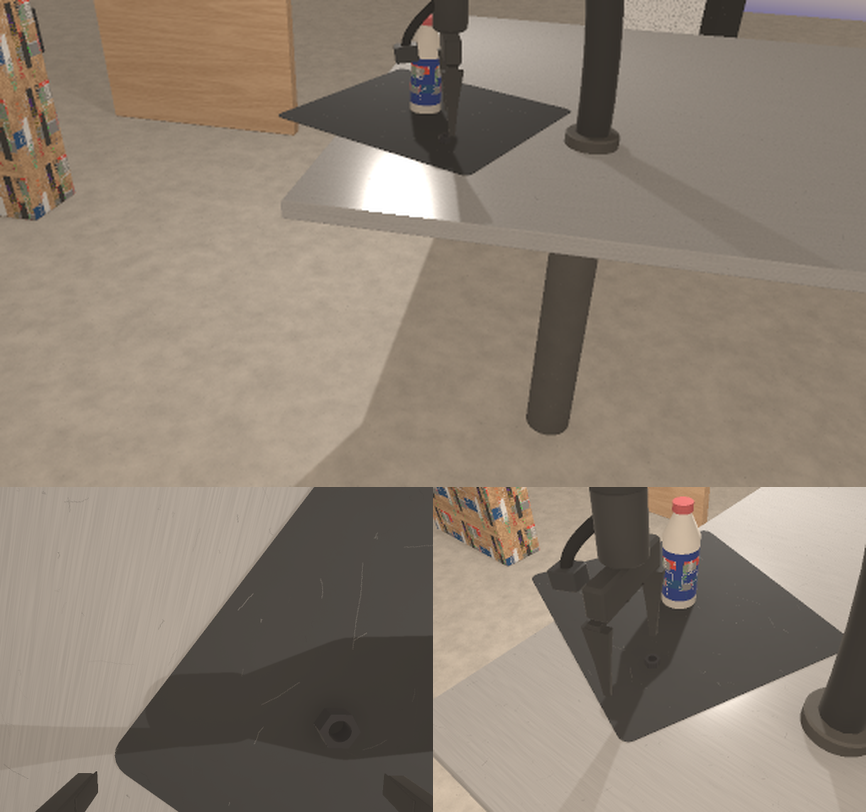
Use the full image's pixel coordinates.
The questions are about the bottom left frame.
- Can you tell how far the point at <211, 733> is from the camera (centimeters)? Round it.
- about 16 centimeters
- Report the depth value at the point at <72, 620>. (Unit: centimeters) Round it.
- about 15 centimeters
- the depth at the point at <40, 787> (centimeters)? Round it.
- about 17 centimeters
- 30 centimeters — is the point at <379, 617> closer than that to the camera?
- yes
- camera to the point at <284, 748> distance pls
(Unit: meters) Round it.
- about 0.16 meters
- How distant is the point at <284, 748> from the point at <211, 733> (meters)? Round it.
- about 0.04 meters
